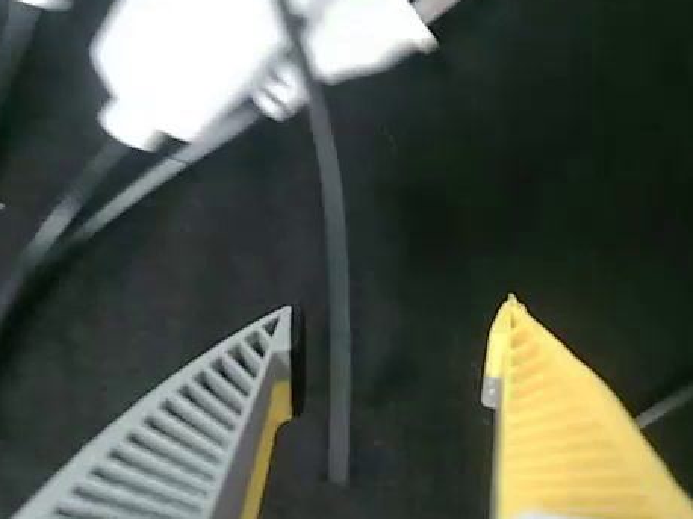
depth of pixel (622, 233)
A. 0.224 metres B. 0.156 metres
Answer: B
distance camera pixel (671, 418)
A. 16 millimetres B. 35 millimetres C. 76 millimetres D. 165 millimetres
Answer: D
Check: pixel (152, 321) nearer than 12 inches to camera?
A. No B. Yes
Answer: B
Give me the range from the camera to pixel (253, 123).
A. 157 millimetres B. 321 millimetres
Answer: A
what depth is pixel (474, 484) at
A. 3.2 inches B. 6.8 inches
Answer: B
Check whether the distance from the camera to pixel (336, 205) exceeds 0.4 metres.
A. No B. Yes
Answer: A
